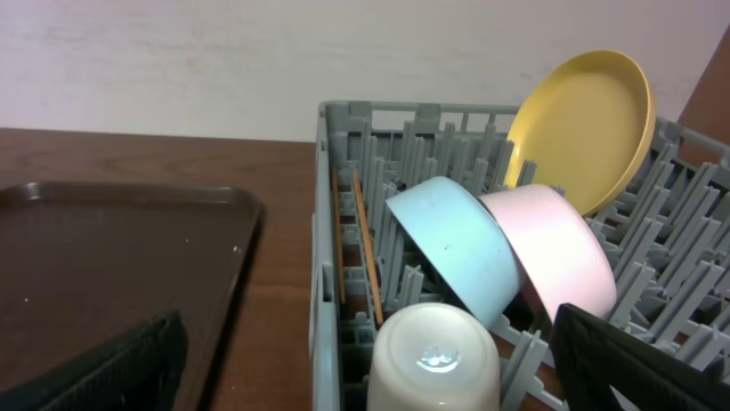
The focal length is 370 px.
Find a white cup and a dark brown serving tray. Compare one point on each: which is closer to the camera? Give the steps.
White cup: pixel (435, 369), depth ≈ 15.9 cm
Dark brown serving tray: pixel (122, 251), depth ≈ 35.2 cm
Compare the depths: 15.9 < 35.2
Closer to the camera: white cup
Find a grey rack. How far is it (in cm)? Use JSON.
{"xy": [439, 150], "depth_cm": 50.4}
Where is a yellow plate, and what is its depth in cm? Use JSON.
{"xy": [582, 130], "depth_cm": 37.9}
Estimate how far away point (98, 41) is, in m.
0.517
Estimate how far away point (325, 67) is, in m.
0.543
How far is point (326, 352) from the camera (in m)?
0.168
